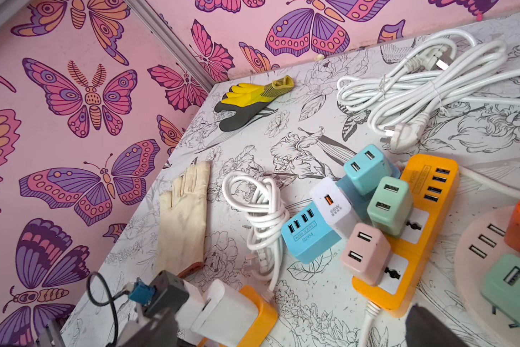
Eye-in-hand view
Compared with the fingertips, the white plug seen at 225,313 sits off to the side by 6.6 cm to the left.
With respect to the gripper tips, the lateral displacement of the longer orange strip seen at 426,213 is 13.1 cm to the right.
Only counting the approach direction, the white plug seen at 225,313 is forward of the fingertip plane by 9.5 cm.
Distance from the claw tips to the round white socket block seen at 492,234 is estimated at 20.5 cm.
Ignoring sideways offset, the longer orange strip seen at 426,213 is ahead of the fingertips along the tool axis by 13.9 cm.
